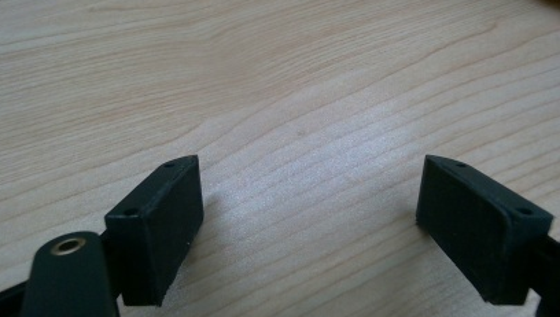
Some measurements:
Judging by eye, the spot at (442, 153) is 11.6 cm from the camera.
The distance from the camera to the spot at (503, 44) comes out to 14.5 cm.
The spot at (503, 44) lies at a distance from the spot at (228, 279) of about 16.5 cm.
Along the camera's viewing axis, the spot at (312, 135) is 12.0 cm out.
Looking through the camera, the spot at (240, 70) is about 13.7 cm away.
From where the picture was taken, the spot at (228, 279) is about 9.5 cm away.
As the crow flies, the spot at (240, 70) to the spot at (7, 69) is 10.8 cm.
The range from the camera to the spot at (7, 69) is 13.8 cm.
